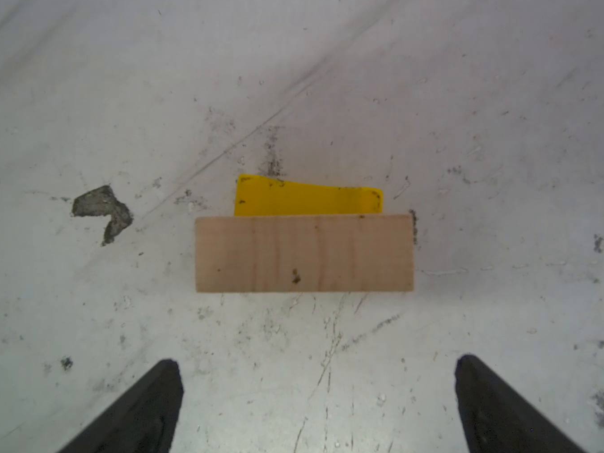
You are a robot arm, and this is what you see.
Prompt: distance camera the bare wood block near (326, 252)
No need to be exact.
Response: About 10 cm from the camera.

Prompt: Quick question, how long is the bare wood block near (326, 252)? No need to be exact.
Response: Estimated 7 cm.

